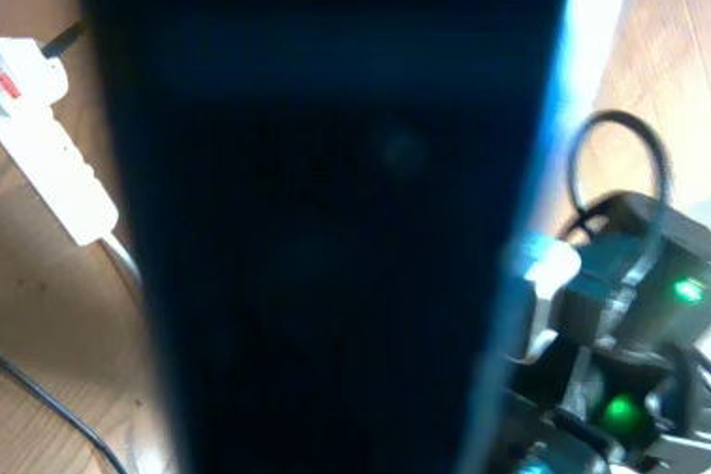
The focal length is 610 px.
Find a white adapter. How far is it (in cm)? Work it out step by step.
Position in the image: (14, 83)
Edge pixels: (0, 140), (65, 91)
Apparent span = sqrt((65 - 0)^2 + (140 - 91)^2) = 81 px
Physical span: about 6.1 cm
Distance from the camera = focal length * physical span / apparent span = 610 * 6.1 / 81 = 45.9 cm
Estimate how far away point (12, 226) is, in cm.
42.9
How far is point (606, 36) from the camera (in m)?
0.796
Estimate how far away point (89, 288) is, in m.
0.485
